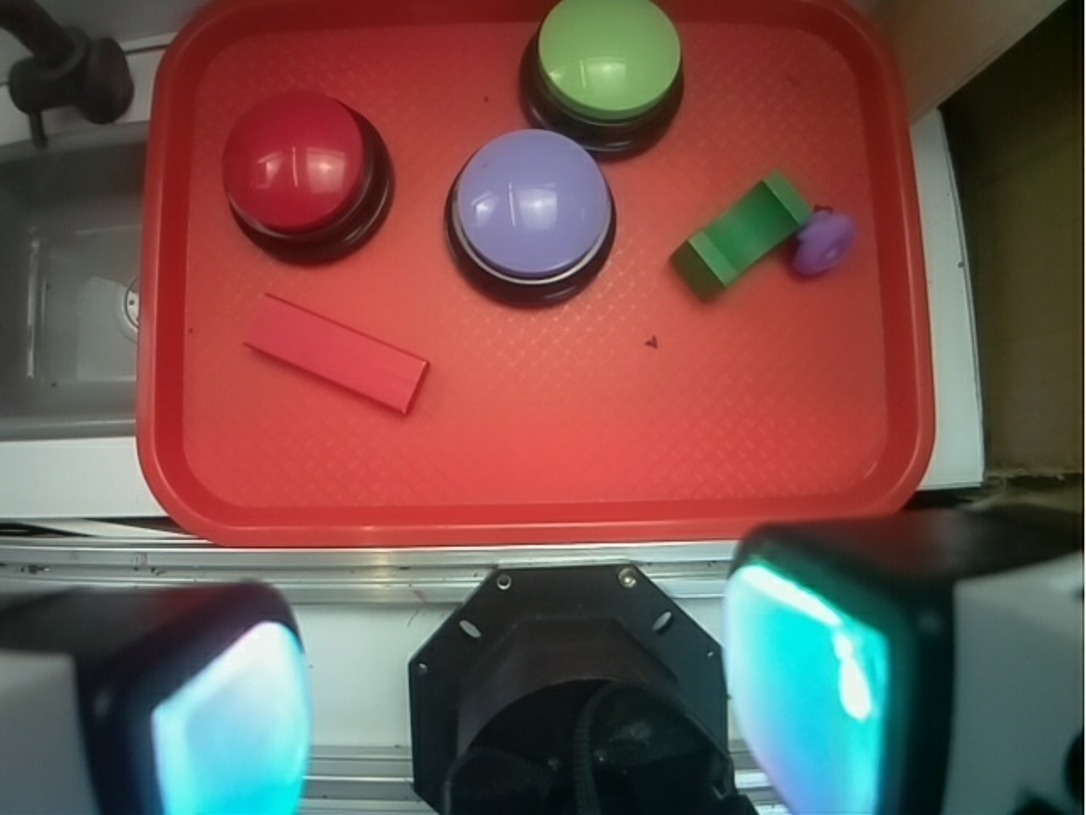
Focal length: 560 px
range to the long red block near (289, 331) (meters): 0.28
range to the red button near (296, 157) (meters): 0.26
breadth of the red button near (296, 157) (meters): 0.07
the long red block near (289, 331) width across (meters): 0.03
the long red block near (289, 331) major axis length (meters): 0.09
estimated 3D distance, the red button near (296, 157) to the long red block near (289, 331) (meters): 0.08
